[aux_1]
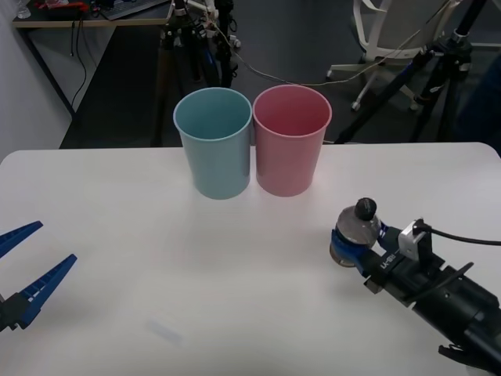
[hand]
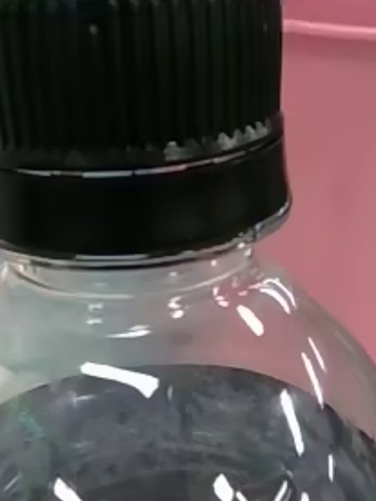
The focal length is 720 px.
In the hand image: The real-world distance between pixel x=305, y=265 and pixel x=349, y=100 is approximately 6.8 centimetres.
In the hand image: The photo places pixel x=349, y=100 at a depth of 25.4 centimetres.
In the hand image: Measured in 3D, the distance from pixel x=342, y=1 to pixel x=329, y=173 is 15.9 centimetres.
